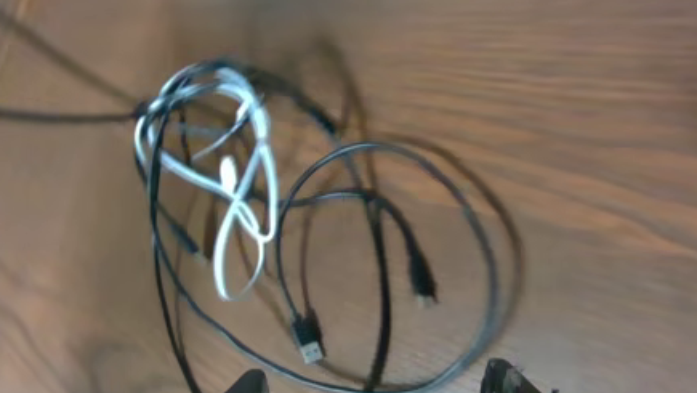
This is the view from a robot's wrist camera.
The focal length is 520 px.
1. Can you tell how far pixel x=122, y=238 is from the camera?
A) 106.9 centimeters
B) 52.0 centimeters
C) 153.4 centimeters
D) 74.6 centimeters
B
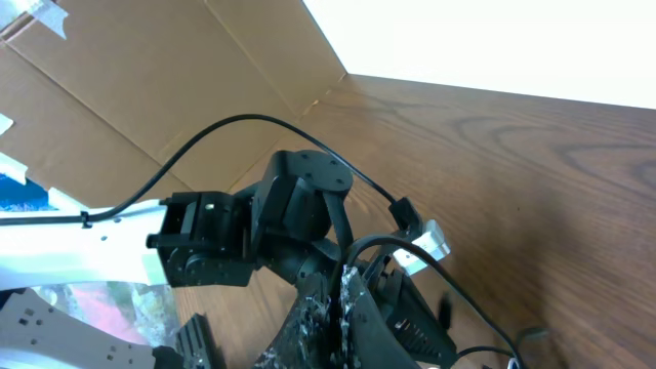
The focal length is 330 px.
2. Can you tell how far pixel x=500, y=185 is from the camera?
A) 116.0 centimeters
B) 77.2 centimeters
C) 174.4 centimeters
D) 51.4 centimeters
D
